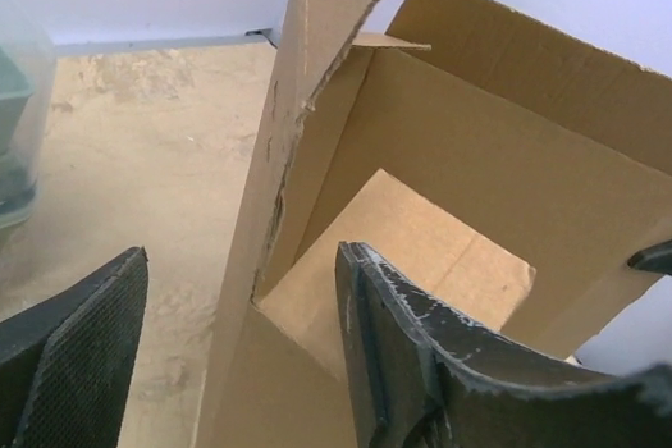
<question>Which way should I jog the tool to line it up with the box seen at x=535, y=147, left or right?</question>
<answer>Confirmed: right.</answer>
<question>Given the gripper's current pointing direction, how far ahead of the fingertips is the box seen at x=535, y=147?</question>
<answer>119 mm from the fingertips.</answer>
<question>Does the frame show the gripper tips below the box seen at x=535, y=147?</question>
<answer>Yes.</answer>
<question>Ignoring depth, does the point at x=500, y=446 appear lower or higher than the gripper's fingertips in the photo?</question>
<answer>In the photo, the point at x=500, y=446 appears lower than the gripper's fingertips.</answer>
